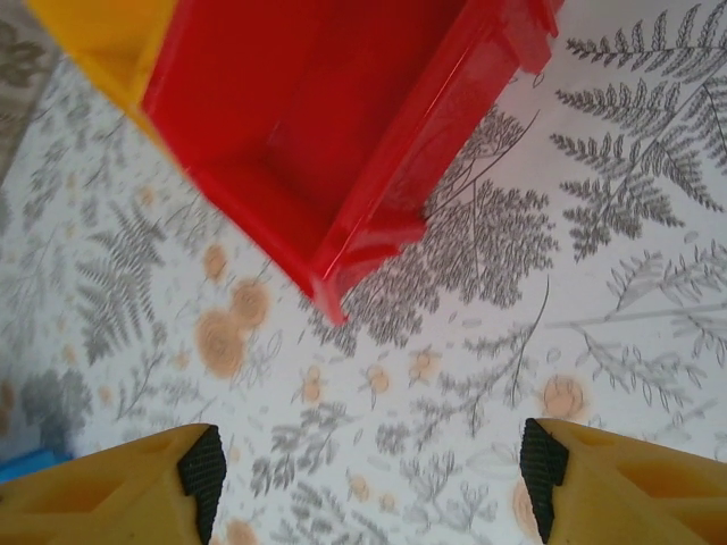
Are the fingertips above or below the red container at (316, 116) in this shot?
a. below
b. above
a.
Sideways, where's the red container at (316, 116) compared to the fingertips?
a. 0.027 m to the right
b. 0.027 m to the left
b.
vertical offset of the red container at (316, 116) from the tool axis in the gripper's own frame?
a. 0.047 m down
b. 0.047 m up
b.
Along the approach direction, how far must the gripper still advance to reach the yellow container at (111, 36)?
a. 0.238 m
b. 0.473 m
a.
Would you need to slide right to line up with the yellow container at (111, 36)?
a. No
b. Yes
a.
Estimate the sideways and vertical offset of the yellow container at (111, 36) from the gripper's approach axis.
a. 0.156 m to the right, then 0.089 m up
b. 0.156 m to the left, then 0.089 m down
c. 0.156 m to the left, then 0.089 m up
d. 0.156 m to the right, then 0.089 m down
c.
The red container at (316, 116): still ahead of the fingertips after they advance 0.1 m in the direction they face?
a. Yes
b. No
a.
